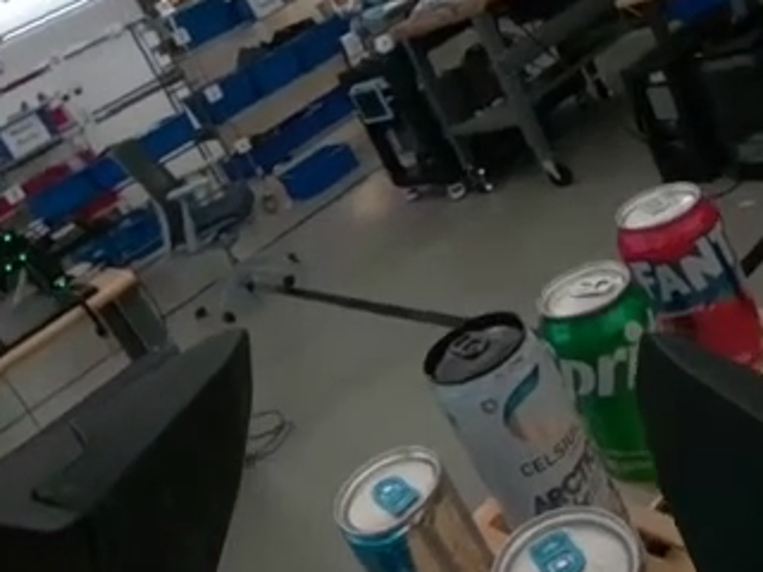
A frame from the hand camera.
Ignoring sideways offset, the green can at 592,306 is ahead of the fingertips along the approach axis by 11.2 inches.
I need to move sideways to line up with the red can at 671,234, and the move is 6.2 inches to the right.
In the left-right direction, the green can at 592,306 is displaced from the claw by 3.8 inches to the right.
Measured along the approach axis, the fingertips are short of the red can at 671,234 by 13.5 inches.
